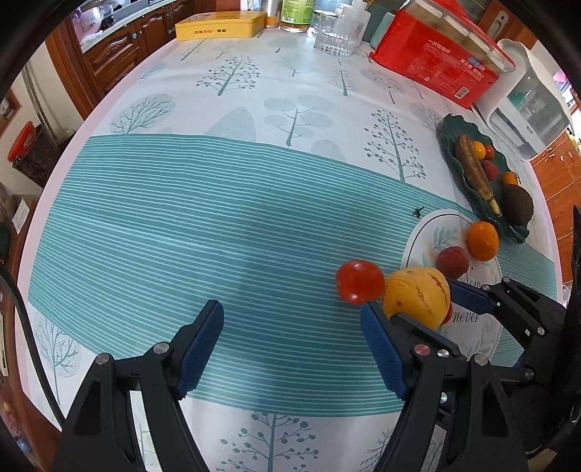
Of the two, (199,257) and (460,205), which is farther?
(460,205)

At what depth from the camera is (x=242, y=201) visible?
0.179m

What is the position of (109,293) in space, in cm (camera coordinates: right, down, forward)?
(-15.2, 4.0, 14.0)

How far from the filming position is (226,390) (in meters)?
0.133

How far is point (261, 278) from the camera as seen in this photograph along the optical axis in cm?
16.3

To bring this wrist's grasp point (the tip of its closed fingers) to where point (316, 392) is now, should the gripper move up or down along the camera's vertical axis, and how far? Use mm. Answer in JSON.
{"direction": "down", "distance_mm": 75}

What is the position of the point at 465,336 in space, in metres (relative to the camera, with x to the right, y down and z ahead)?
(0.188, 0.096, 0.169)

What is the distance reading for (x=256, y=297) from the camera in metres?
0.158

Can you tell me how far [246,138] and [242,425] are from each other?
25.3cm

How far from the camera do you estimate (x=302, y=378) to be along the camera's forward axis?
5.66 inches

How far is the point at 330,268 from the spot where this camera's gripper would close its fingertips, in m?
0.055

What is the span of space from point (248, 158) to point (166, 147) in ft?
0.296

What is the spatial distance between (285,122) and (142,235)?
0.592 ft

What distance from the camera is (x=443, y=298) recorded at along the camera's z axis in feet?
0.404

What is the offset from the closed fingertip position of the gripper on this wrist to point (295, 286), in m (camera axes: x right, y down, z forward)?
(0.005, -0.005, 0.034)

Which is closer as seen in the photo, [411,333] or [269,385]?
[411,333]

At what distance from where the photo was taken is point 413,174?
219mm

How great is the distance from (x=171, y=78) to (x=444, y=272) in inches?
16.80

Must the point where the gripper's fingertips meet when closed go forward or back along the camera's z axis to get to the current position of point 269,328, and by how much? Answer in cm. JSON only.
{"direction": "forward", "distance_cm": 2.2}

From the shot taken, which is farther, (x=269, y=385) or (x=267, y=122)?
(x=267, y=122)

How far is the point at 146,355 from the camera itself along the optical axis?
0.065 meters

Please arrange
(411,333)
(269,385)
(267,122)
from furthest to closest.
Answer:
(267,122) > (269,385) > (411,333)

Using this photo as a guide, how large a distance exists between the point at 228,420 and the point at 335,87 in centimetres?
39.4

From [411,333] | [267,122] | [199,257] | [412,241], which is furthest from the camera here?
[267,122]

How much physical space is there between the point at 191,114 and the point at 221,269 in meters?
0.185

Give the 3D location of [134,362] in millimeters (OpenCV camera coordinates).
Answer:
(-60, 45, 63)

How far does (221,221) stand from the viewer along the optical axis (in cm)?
17.2
